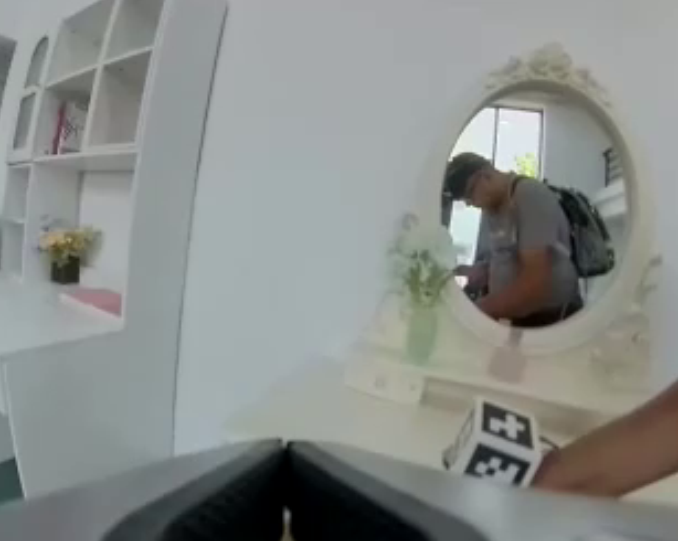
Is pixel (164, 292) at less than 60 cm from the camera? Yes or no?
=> No
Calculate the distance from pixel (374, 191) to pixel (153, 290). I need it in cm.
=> 70.7 cm
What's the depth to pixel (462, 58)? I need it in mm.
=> 775 mm
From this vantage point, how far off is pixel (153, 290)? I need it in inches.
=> 35.8 in
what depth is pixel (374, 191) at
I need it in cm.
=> 85.6 cm
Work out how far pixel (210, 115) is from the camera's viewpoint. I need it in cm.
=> 100.1 cm
